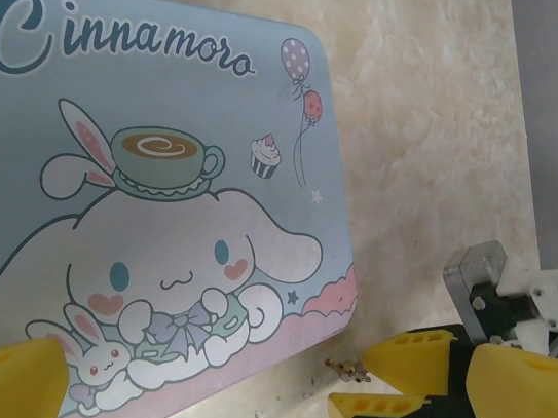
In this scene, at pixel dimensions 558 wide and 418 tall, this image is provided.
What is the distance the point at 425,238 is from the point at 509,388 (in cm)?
29.1

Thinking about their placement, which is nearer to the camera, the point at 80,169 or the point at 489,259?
the point at 80,169

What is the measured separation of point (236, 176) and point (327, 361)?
179 millimetres

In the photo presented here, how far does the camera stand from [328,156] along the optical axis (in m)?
0.172

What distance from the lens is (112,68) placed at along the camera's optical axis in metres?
0.114

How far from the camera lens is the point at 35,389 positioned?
0.263 ft

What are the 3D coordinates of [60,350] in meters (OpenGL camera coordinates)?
(-0.050, -0.032, -0.090)

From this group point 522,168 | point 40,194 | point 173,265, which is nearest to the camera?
point 40,194

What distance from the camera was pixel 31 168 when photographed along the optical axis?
0.327ft

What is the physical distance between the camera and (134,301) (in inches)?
4.54

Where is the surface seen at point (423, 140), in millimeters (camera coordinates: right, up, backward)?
(130, 62, -367)

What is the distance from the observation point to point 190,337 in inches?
4.97

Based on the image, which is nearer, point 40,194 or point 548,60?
point 40,194

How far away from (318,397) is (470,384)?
0.189m

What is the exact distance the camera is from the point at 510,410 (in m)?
0.080

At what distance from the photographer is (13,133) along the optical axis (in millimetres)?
98

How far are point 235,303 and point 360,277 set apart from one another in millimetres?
178

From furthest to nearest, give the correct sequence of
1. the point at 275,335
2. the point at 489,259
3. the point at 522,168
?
the point at 522,168 → the point at 489,259 → the point at 275,335

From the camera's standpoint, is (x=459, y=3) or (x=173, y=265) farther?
(x=459, y=3)

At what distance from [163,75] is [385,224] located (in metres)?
0.238

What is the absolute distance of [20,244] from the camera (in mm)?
97

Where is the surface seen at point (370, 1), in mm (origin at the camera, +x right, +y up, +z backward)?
(73, 166, -326)

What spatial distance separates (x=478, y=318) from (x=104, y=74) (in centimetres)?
18.7
